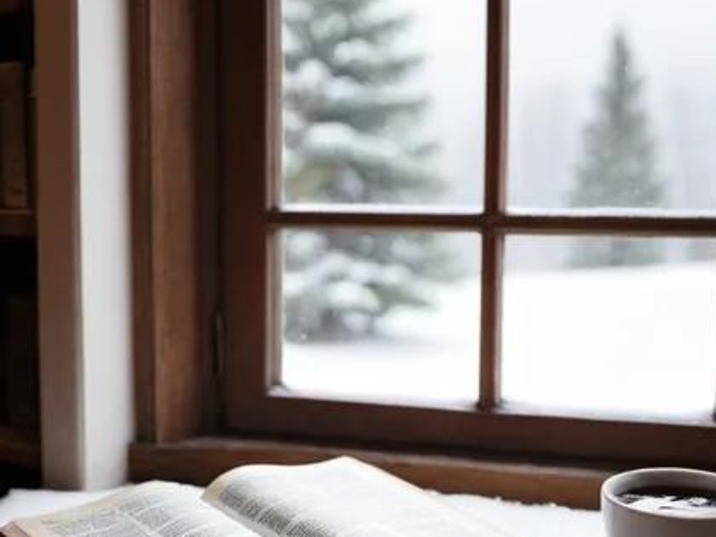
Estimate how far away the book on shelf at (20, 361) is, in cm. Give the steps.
Endpoints: (21, 294), (23, 427)
Physical size ≈ 15.7 cm
Size in the image = √((23 - 21)² + (427 - 294)²) = 133 px
Focal length ≈ 1090 px
Distance from the camera = focal length · physical size / size in the image = 1090 · 15.7 / 133 = 128.7 cm
